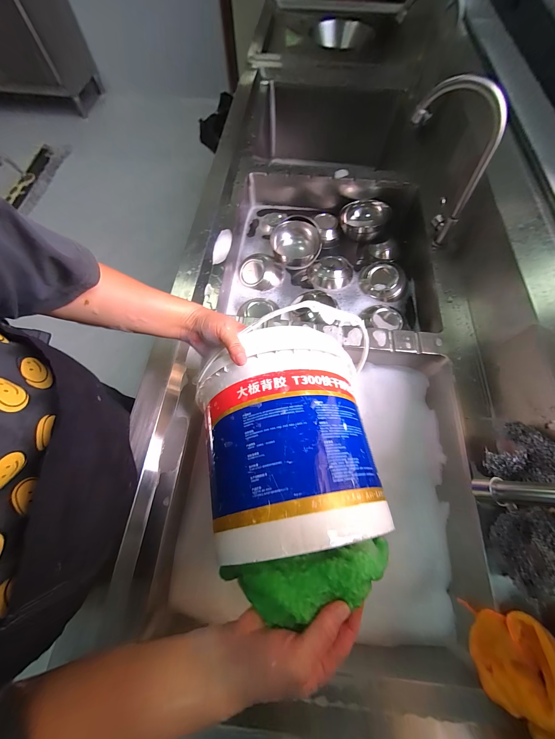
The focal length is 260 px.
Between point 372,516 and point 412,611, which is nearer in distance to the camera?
point 372,516

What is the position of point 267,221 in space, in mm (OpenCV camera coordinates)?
(-33, -479, 835)

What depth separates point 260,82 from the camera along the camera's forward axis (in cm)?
100.2

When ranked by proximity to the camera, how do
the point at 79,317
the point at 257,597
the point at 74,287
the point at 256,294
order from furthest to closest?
the point at 256,294, the point at 79,317, the point at 74,287, the point at 257,597

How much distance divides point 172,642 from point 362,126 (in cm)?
176.5

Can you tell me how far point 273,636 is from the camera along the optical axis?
0.225 m

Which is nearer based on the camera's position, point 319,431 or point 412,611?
point 319,431

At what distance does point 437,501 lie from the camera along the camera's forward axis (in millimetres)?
540

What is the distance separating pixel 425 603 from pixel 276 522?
0.429 m

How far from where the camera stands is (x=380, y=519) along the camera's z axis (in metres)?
0.283

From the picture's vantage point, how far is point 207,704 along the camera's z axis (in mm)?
205

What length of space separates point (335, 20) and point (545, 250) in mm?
1707

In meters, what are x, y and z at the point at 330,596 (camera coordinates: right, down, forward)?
(0.047, 0.203, 0.230)

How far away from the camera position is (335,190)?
0.829 metres

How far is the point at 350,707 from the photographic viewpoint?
33.2cm

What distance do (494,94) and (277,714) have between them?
954 millimetres

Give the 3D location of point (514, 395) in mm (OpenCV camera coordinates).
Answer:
(427, 47, 465)

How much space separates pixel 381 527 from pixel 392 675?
0.267 meters

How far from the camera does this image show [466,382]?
20.95 inches

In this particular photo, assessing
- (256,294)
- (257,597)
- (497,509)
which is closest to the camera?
(257,597)

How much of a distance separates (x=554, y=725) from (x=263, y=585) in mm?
389

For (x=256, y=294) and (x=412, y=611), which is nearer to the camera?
(x=412, y=611)

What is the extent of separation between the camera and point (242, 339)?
1.177 feet
